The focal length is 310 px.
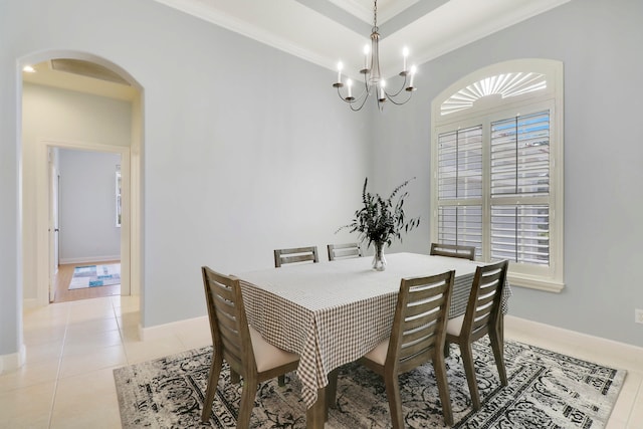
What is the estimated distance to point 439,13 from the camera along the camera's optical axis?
3168 mm

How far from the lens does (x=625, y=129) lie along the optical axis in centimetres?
253

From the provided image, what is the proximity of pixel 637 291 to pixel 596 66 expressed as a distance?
6.25 ft

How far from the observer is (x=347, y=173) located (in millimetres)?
4480

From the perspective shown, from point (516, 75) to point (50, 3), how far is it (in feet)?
13.7

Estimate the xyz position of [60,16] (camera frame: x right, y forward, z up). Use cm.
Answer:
(-209, 248, 159)

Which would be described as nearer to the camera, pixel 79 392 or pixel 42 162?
pixel 79 392

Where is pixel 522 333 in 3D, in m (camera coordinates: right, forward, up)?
(2.01, 3.10, -1.19)

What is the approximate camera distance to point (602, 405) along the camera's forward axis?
194 centimetres

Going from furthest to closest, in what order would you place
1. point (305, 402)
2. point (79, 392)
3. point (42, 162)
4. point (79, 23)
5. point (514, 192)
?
point (42, 162) > point (514, 192) > point (79, 23) > point (79, 392) > point (305, 402)

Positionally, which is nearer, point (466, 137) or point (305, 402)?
point (305, 402)

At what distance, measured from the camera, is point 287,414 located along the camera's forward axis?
1837mm

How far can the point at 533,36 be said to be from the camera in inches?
119

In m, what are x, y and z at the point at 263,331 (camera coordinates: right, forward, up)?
(-0.33, 1.75, -0.66)

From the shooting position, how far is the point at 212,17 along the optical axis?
3207 millimetres

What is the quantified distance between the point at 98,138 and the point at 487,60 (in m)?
5.12

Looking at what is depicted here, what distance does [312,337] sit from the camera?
137 cm

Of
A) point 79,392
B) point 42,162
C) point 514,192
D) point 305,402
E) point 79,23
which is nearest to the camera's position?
point 305,402

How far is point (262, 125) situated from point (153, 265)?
74.6 inches

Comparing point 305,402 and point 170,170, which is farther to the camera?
point 170,170

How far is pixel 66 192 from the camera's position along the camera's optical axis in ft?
23.4

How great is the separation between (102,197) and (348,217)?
6.51 m

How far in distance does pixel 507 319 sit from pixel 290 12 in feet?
12.8
